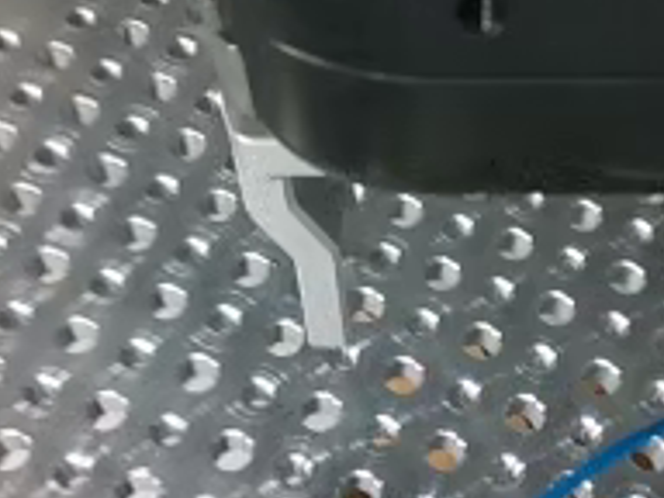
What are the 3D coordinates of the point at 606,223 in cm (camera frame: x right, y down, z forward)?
(6.7, -0.6, 25.3)

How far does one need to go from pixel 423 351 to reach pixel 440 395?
0.038 ft

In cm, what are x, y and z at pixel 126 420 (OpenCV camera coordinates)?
(-4.3, 3.6, 22.8)

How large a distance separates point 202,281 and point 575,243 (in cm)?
8.9

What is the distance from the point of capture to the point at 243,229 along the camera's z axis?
0.25 meters

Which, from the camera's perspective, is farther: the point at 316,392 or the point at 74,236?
the point at 74,236

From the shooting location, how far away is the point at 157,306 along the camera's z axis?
9.65 inches

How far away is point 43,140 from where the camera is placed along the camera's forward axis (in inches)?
10.55

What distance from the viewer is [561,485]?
0.21 meters

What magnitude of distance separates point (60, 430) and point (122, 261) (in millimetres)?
42

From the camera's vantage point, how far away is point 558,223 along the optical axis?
253 mm

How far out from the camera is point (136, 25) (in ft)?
0.95

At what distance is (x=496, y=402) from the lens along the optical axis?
0.748 feet

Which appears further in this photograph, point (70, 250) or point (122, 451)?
point (70, 250)

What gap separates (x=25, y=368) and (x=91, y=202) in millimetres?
44

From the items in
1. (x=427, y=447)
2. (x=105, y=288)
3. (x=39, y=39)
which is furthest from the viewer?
(x=39, y=39)

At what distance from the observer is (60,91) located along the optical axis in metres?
0.28

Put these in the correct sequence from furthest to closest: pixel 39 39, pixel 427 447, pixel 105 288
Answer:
pixel 39 39 → pixel 105 288 → pixel 427 447

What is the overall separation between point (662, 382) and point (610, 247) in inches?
1.45

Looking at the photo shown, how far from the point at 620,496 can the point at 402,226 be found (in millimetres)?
82

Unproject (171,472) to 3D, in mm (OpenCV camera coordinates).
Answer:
(-33, 46, 221)

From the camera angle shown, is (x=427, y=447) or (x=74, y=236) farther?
(x=74, y=236)

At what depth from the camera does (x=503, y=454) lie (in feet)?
0.73
